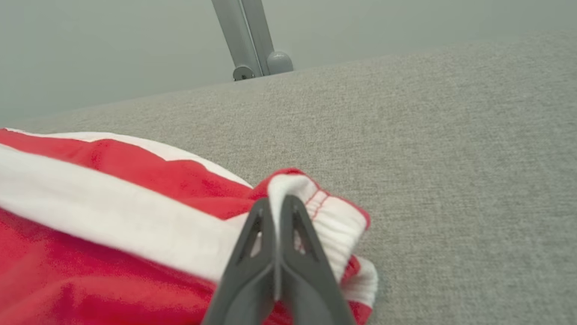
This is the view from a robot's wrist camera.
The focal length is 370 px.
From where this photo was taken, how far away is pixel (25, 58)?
24.5 in
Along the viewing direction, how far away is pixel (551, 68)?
8.5 in
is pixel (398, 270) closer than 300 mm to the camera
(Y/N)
Y
